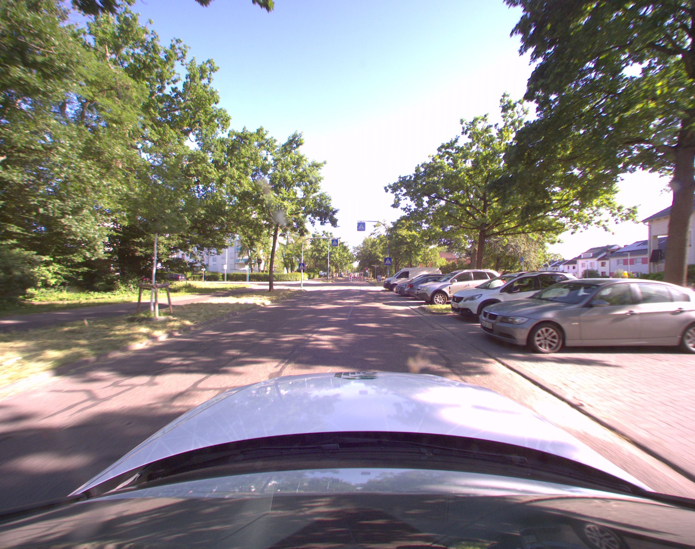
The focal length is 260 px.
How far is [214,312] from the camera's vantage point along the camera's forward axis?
32.2 feet

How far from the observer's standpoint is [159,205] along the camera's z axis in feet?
25.2

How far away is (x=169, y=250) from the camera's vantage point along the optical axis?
54.3ft

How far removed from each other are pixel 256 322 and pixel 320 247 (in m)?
51.0

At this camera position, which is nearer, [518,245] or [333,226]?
[333,226]

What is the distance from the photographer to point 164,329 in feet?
22.7

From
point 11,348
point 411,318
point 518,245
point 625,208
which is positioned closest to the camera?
point 11,348

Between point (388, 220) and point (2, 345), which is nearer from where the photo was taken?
point (2, 345)

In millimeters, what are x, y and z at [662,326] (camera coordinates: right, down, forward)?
(5868, 997, 4912)

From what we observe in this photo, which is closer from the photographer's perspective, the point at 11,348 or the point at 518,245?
the point at 11,348

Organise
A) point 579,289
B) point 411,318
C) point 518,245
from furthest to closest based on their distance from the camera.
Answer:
point 518,245 > point 411,318 > point 579,289

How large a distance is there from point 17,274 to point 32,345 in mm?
8540

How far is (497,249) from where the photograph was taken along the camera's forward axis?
32814mm

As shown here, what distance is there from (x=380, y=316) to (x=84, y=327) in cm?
816

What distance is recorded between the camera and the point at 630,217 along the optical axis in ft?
48.0

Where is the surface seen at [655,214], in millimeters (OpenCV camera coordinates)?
(30388, -5783, 26108)

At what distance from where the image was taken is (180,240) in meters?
17.4

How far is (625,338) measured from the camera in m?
4.95

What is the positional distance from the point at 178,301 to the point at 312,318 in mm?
8723

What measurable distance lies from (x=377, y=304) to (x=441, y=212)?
871 cm

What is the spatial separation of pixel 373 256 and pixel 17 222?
50.3 m

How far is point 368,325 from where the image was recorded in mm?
7523

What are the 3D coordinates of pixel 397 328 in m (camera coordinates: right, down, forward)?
(1.26, 1.52, 7.21)
